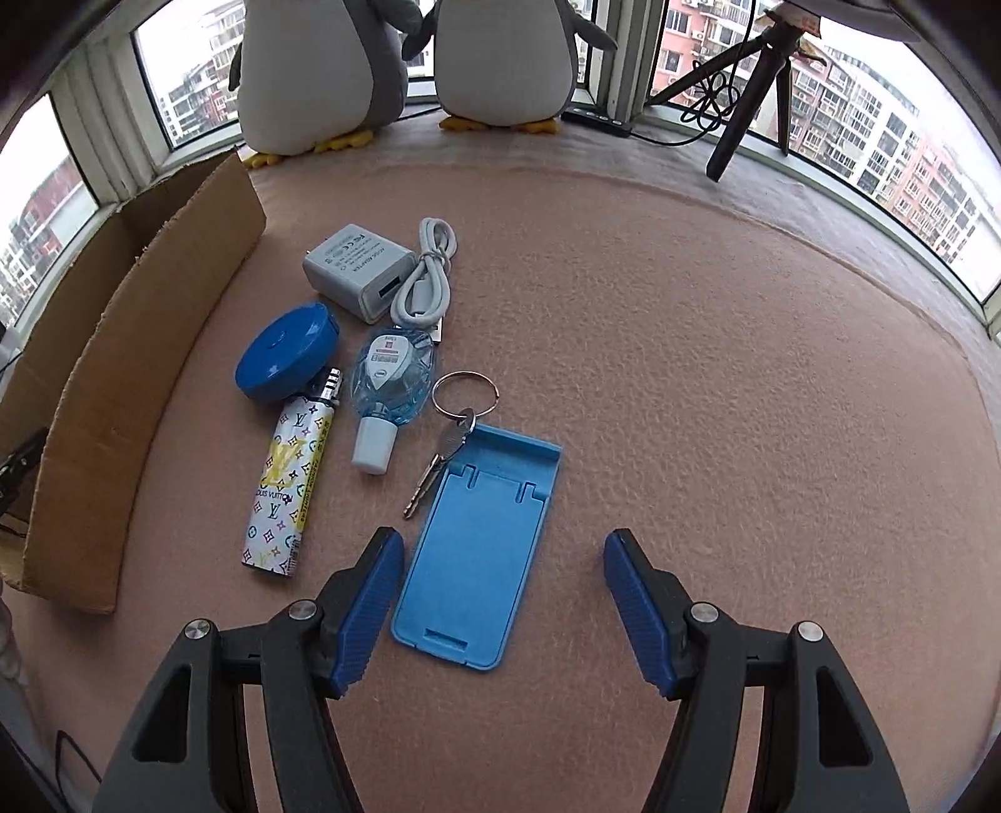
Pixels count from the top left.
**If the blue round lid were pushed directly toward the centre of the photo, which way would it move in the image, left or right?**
Right

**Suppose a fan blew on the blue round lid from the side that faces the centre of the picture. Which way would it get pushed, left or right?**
Left

